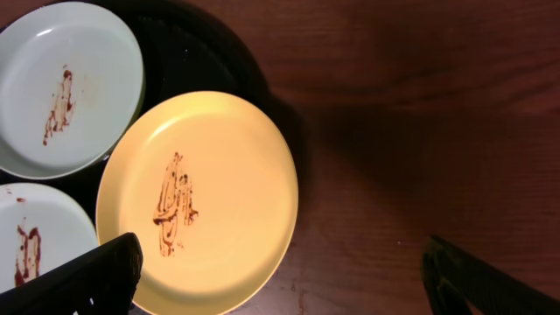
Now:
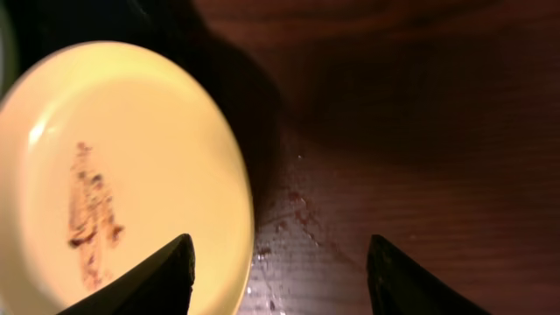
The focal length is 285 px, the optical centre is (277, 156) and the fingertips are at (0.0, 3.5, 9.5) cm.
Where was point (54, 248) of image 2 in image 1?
[143, 226]
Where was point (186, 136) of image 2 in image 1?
[252, 156]
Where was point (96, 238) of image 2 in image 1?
[176, 218]
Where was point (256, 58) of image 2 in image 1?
[299, 113]
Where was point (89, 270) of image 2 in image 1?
[166, 241]
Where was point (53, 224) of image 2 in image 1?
[146, 208]
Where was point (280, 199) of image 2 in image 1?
[308, 207]
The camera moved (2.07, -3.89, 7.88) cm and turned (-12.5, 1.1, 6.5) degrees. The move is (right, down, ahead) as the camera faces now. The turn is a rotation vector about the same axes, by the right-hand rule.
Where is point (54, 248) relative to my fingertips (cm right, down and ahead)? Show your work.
Same point in image 1: (143, 226)
Lens distortion: small
With the camera's turn undone = (143, 226) rotated by (12.5, -1.1, -6.5) degrees = (146, 177)
Disparity in x = 146 - 54 = 92 px
Pixels from centre = 146 - 277 = -131 px
Depth = (focal length * move right - pixels from centre * move ahead) / disparity = (285 * 2.07 - (-131) * 7.88) / 92 = (589.95 - (-1032.28)) / 92 = 1622.23 / 92 = 17.6 cm
Right of the camera ≈ -14.0 cm
Down from the camera ≈ 5.8 cm
Offset = (right, down, depth) - fingertips = (-14.0, 5.8, 17.6) - (0.0, 3.5, 9.5) = (-14.0, 2.3, 8.1) cm
Between the fingers? no
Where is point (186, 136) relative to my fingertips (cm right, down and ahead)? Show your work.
Same point in image 1: (252, 156)
Lens distortion: small
With the camera's turn undone = (252, 156) rotated by (12.5, -1.1, -6.5) degrees = (242, 96)
Disparity in x = 242 - 186 = 56 px
Pixels from centre = 242 - 277 = -35 px
Depth = (focal length * move right - pixels from centre * move ahead) / disparity = (285 * 2.07 - (-35) * 7.88) / 56 = (589.95 - (-275.8)) / 56 = 865.75 / 56 = 15.5 cm
Right of the camera = (x - centre x) * depth / focal length = (186 - 277) * 15.5 / 285 = -4.9 cm
Down from the camera = (y - centre y) * depth / focal length = (136 - 156) * 15.5 / 285 = -1.1 cm
Offset = (right, down, depth) - fingertips = (-4.9, -1.1, 15.5) - (0.0, 3.5, 9.5) = (-4.9, -4.6, 6.0) cm
Between the fingers? no
